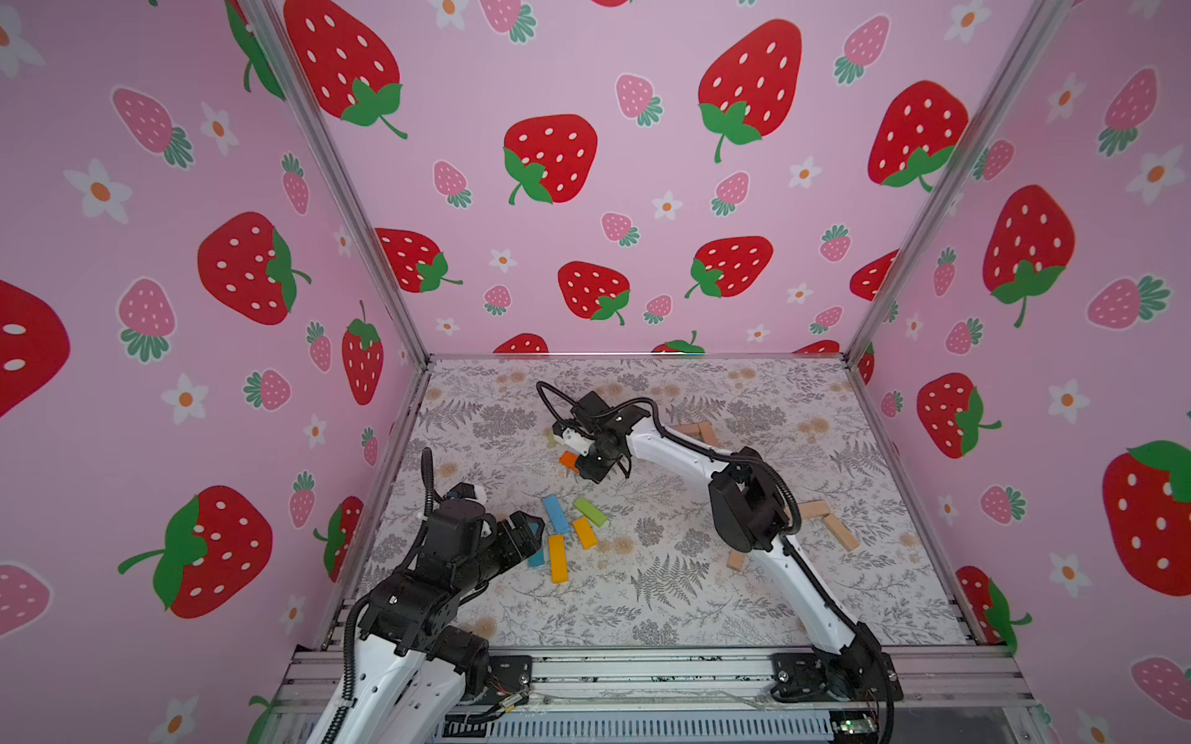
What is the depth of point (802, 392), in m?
1.157
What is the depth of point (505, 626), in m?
0.810
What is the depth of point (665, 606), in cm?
83.0
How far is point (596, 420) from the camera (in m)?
0.821
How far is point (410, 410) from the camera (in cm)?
117.5
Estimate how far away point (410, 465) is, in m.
1.019
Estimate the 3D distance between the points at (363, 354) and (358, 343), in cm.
3.0
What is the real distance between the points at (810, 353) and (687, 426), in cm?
46.3
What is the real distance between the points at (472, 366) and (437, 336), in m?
0.120
